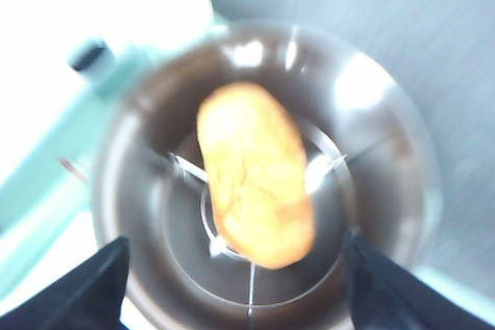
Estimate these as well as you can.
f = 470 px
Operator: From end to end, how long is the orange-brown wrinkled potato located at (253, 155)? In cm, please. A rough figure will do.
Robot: 9 cm.
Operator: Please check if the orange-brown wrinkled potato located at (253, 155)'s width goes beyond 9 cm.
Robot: No.
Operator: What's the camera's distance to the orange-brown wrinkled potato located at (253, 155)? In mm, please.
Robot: The depth is 218 mm.
